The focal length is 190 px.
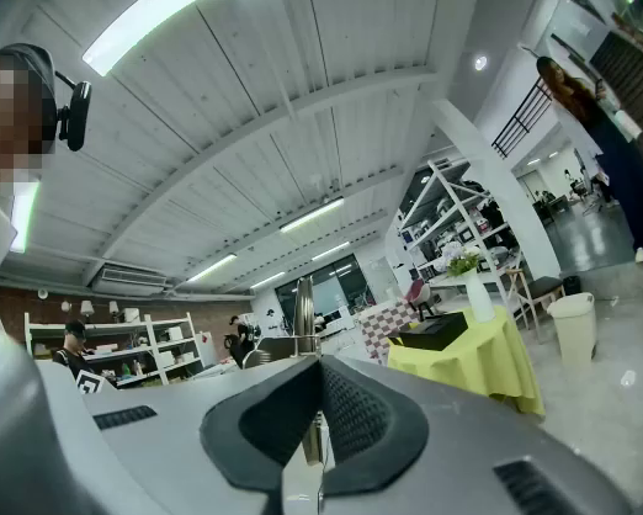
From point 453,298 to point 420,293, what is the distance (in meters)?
1.398

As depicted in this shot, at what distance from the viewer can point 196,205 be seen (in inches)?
91.35

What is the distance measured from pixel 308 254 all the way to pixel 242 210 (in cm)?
280.0

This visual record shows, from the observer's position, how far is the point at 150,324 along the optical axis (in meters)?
2.482

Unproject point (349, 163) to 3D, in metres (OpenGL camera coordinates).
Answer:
(0.457, 1.561, -2.890)

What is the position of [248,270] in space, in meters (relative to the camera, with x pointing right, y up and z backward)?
(-2.242, -0.386, -5.450)

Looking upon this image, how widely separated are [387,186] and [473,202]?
2494 mm

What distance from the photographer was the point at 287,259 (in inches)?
215.71

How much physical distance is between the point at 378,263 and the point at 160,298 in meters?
6.209

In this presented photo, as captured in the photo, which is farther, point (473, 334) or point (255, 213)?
point (255, 213)

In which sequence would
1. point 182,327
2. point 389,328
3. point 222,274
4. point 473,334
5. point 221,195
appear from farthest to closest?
1. point 222,274
2. point 182,327
3. point 221,195
4. point 389,328
5. point 473,334

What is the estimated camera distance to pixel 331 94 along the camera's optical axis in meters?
1.503

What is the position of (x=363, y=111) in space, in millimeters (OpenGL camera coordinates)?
(537, 1856, -2003)

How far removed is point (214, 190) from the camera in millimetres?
2257

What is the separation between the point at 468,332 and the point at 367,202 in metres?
4.318

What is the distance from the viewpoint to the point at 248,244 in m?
3.656

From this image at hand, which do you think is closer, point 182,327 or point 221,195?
point 221,195

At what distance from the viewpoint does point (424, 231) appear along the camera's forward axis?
10.198 ft

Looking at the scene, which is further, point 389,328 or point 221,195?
point 221,195

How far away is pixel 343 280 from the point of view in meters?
6.085

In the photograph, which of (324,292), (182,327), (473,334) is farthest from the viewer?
(324,292)

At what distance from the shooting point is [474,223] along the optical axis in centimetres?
172.8

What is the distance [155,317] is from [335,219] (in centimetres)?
501.2
